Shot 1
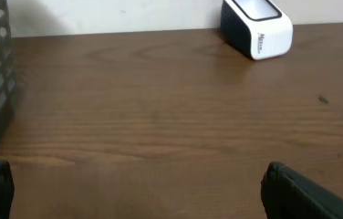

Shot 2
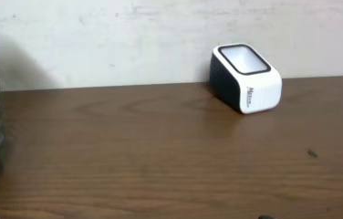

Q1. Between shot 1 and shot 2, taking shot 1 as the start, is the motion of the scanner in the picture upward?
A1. no

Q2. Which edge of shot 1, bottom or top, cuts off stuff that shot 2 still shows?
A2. top

